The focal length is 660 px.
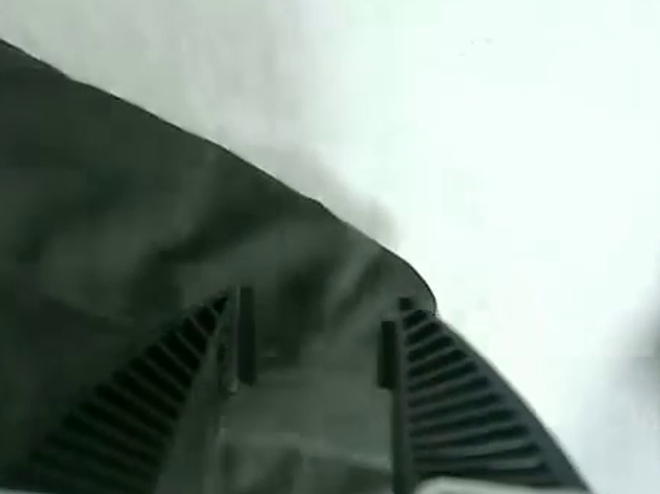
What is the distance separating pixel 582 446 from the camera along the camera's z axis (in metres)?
0.19

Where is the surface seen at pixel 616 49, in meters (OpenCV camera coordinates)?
(0.067, -0.047, 0.160)

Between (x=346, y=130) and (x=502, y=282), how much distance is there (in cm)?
5.6

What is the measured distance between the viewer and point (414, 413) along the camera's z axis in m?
0.10

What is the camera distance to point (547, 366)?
0.18m

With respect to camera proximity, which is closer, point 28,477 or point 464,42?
point 28,477

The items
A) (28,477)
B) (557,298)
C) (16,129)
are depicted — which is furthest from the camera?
(557,298)

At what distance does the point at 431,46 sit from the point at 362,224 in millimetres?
46

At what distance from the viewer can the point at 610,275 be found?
17.4cm

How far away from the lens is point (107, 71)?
15.1 centimetres

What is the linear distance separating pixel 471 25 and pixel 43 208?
0.353 ft

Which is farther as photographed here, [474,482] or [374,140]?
[374,140]

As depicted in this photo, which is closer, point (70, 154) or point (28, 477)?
point (28, 477)

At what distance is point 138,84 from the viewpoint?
153 mm

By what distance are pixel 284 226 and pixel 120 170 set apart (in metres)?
0.04

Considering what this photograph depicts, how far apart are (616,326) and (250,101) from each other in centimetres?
11.0

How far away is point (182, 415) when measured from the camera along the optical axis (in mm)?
98

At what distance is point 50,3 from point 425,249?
0.11 meters

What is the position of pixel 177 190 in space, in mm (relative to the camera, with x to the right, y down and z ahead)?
(-35, -13, 150)

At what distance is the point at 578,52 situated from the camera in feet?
0.52

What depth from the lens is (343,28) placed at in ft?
0.50

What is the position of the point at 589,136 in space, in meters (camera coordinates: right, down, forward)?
(0.063, -0.027, 0.164)

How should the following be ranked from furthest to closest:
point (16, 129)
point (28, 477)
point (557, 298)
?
point (557, 298)
point (16, 129)
point (28, 477)
